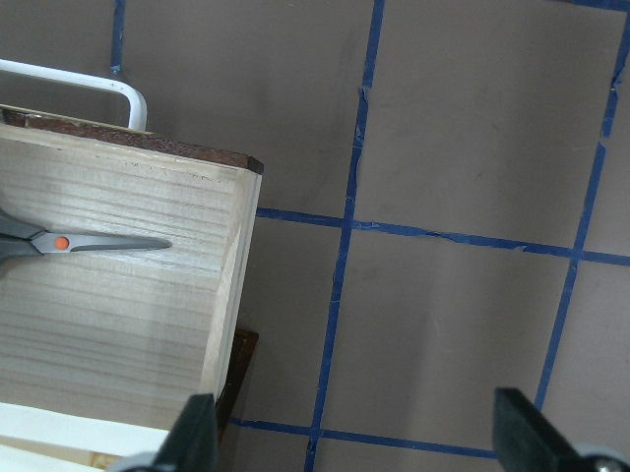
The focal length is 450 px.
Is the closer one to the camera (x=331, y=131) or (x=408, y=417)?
(x=331, y=131)

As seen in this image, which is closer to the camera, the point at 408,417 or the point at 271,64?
the point at 271,64

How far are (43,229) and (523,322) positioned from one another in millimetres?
457

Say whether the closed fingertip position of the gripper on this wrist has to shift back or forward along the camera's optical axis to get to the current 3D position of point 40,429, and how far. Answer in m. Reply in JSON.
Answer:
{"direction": "forward", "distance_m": 0.105}

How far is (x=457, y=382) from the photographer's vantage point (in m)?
0.494

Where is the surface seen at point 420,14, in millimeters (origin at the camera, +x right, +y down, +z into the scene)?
(94, -206, 426)

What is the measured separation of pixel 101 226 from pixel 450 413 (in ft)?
1.317

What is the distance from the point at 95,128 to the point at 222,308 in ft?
0.456

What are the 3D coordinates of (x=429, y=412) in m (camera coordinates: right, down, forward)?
(0.120, 0.198, 0.501)

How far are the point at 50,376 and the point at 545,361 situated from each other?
476 millimetres

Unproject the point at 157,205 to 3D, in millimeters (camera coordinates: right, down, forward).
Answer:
(-125, -21, 348)

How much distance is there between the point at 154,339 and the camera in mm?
358

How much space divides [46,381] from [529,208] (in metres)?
0.464

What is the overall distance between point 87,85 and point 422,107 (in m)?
0.291

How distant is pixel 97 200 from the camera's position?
1.143ft

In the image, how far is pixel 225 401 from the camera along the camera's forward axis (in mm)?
348

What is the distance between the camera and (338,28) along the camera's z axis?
0.430 metres

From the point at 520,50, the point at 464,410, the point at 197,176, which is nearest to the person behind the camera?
the point at 197,176

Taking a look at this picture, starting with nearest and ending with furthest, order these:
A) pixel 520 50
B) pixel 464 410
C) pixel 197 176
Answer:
pixel 197 176, pixel 520 50, pixel 464 410

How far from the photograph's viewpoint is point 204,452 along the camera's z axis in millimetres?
131

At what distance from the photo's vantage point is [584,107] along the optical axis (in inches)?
17.30

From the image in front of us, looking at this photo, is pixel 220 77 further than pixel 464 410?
No

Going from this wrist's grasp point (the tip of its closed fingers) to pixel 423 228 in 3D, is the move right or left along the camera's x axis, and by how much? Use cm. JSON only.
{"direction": "right", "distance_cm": 9.4}

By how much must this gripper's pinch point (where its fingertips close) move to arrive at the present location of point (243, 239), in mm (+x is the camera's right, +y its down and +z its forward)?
(-65, -56, 161)

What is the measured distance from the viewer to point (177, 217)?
0.349 meters

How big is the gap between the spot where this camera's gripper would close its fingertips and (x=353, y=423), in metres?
0.377

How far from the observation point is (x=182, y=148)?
11.06 inches
